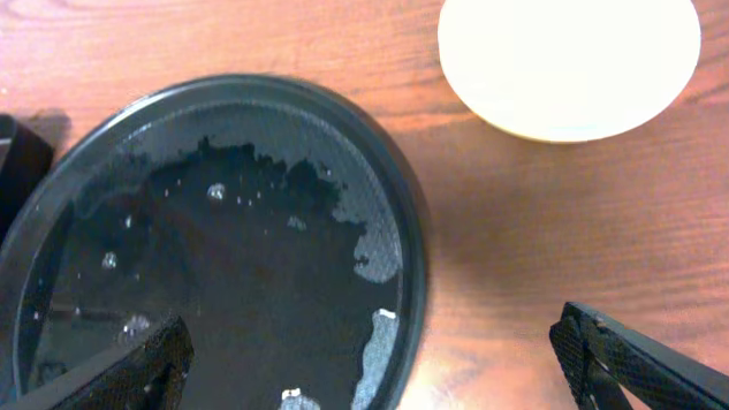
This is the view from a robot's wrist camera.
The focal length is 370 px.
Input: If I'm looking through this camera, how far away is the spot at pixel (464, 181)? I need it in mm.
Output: 287
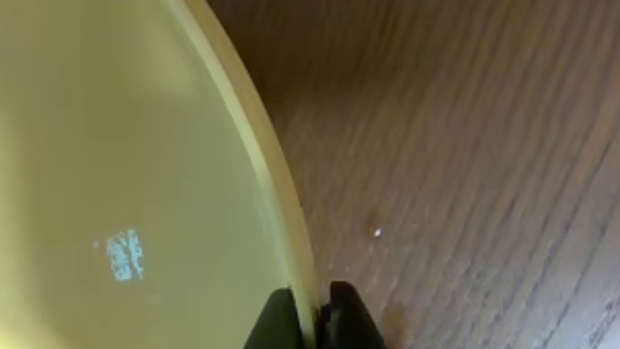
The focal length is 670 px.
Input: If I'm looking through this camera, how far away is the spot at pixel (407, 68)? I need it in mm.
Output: 205
